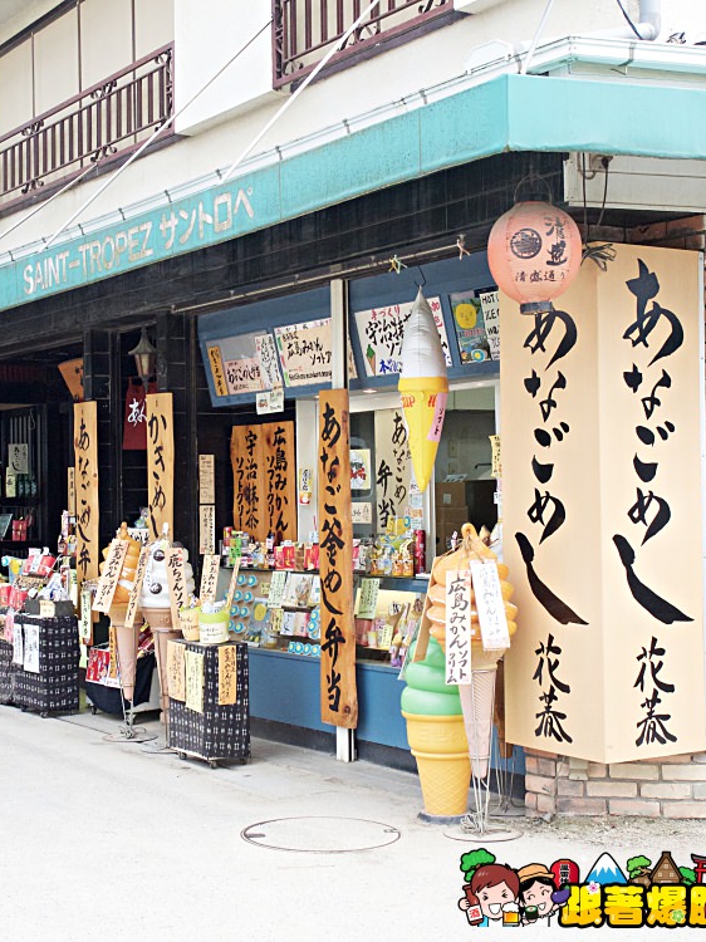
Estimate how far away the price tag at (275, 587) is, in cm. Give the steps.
Edge pixels: (279, 570), (273, 608)
Actual span ≈ 30.0 cm
Span in pixels = √((279 − 273)² + (608 − 570)²) = 38 px
Focal length ≈ 1280 px
Depth = focal length × actual span ÷ span in pixels = 1280 × 30.0 ÷ 38 = 1010.5 cm
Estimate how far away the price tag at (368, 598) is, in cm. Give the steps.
Edge pixels: (370, 578), (363, 618)
Actual span ≈ 29.8 cm
Span in pixels = √((370 − 363)² + (618 − 578)²) = 41 px
Depth = focal length × actual span ÷ span in pixels = 1280 × 29.8 ÷ 41 = 930.3 cm
